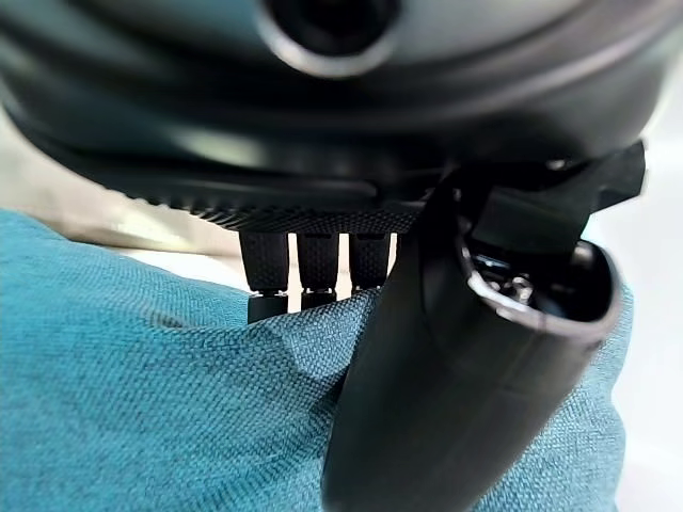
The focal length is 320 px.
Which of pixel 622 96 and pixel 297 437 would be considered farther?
pixel 297 437

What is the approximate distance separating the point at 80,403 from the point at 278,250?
0.080 metres

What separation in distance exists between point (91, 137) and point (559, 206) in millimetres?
91

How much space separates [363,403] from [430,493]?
0.091 feet

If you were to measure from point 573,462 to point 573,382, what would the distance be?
54 mm

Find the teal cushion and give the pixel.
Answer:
[160,405]

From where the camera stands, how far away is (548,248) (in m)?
0.067

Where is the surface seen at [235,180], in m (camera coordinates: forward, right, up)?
(0.067, -0.025, 0.018)

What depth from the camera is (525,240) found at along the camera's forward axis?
0.067 metres

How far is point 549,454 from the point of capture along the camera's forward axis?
0.097 m

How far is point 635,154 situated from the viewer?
69 millimetres

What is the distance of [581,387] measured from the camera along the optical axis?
101 mm

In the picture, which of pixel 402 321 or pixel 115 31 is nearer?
pixel 115 31

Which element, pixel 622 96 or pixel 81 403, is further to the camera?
pixel 81 403

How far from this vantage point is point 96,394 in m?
0.103

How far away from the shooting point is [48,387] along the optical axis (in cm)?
10.8

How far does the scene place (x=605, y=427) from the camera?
10.3 cm

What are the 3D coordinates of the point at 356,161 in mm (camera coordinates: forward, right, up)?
(67, 0, 22)
